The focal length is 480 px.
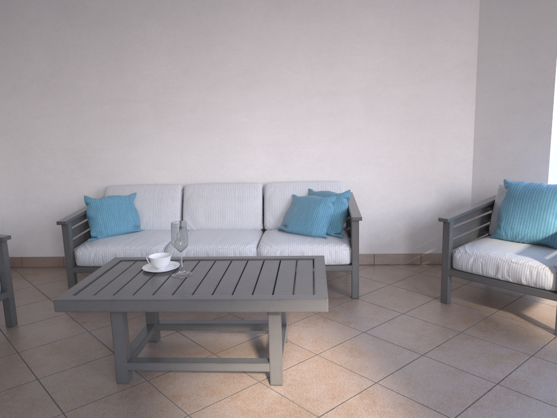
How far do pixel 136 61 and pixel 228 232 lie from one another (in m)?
1.65

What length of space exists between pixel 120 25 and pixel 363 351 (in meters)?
3.20

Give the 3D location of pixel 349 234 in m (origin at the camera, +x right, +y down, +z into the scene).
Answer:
(0.59, 0.21, 3.99)

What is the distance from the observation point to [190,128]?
4.10 metres

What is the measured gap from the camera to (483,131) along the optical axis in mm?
3891

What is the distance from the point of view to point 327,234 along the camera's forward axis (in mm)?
3569

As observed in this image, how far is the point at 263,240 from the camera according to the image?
140 inches

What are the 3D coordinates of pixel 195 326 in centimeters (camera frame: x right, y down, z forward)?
(-48, 68, 280)

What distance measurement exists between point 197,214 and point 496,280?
226cm

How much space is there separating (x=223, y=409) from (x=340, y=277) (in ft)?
6.32

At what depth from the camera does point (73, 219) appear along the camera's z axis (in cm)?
355

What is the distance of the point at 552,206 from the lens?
3.05 metres

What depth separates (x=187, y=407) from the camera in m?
2.17

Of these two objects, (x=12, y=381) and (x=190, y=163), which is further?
(x=190, y=163)

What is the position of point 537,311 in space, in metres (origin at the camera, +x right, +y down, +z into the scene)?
(1.67, 0.66, 3.11)

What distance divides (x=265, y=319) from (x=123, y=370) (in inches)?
39.6

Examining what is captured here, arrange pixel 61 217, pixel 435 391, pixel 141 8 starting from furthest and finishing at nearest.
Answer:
pixel 61 217, pixel 141 8, pixel 435 391

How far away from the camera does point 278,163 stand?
410 cm

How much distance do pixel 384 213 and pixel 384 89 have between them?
1.03m

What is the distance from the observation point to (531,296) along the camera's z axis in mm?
3365

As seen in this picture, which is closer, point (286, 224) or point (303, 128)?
point (286, 224)

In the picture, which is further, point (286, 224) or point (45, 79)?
point (45, 79)

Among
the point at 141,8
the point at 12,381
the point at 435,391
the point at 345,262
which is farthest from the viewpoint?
the point at 141,8
